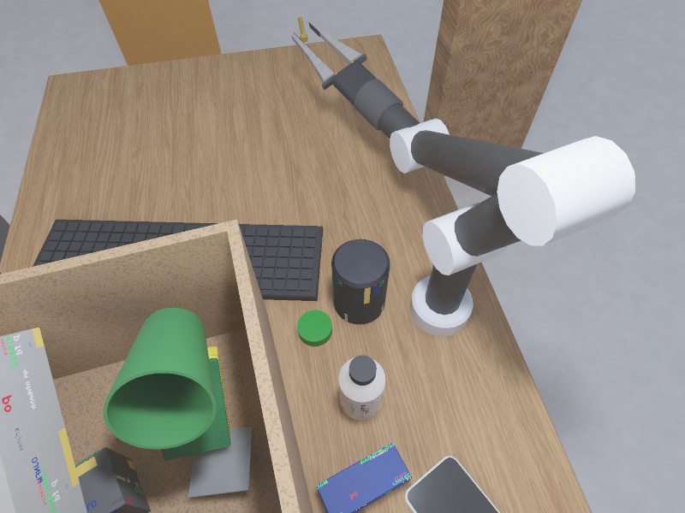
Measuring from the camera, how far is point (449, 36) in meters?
1.274

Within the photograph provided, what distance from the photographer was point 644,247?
5.023ft

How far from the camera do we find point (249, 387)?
0.600m

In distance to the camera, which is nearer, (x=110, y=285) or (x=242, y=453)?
(x=110, y=285)

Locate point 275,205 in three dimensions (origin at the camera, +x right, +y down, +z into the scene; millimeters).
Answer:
(-113, -85, 775)

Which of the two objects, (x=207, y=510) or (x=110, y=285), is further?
(x=207, y=510)

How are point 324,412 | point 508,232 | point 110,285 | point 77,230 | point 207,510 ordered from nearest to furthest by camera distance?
point 508,232 < point 110,285 < point 207,510 < point 324,412 < point 77,230

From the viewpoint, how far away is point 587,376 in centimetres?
129.0

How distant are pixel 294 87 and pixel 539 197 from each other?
73.9cm

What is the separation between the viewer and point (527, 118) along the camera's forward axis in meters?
1.556

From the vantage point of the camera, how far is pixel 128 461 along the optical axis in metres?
0.540

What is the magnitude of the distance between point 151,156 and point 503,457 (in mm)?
747

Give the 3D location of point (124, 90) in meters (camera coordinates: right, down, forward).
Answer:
(-0.450, -0.344, 0.954)

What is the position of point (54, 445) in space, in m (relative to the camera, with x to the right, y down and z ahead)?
(-0.258, 0.169, 0.414)

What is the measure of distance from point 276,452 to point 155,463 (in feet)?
0.921

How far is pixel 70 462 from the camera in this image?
427 millimetres

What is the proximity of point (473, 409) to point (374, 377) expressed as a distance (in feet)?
0.543

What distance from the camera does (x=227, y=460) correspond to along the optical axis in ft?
1.741

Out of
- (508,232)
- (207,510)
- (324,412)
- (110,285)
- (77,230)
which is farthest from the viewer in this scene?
(77,230)

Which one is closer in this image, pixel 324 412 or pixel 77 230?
pixel 324 412

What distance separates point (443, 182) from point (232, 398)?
48.8 cm

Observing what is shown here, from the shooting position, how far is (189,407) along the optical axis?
1.452 ft

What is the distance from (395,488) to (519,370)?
225 millimetres
